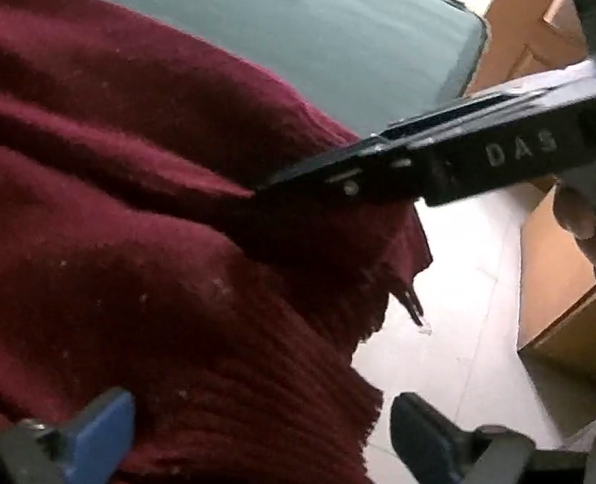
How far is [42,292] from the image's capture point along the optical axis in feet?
0.56

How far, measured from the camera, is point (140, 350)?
0.17m

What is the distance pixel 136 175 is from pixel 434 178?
112 mm

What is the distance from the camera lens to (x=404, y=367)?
3.873ft

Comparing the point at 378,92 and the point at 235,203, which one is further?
the point at 378,92

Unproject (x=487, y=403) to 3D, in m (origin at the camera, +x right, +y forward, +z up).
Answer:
(0.447, 1.179, -0.372)

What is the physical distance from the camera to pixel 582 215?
0.18 meters

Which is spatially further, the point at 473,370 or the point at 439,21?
the point at 473,370

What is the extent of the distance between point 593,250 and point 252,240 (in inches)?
5.09

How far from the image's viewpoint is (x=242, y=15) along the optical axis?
359 millimetres

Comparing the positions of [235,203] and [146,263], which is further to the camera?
[235,203]

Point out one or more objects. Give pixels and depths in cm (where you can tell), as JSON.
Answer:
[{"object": "dark red knitted sweater", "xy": [14, 162]}, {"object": "cardboard box", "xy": [583, 309], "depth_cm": 109.5}]

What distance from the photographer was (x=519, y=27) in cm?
136.3

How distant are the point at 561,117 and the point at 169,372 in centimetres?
13.9

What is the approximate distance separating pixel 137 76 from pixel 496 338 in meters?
1.26

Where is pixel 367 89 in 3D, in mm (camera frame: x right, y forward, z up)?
(46, 345, 100)

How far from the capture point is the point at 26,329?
165 millimetres

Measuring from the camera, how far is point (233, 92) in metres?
0.22
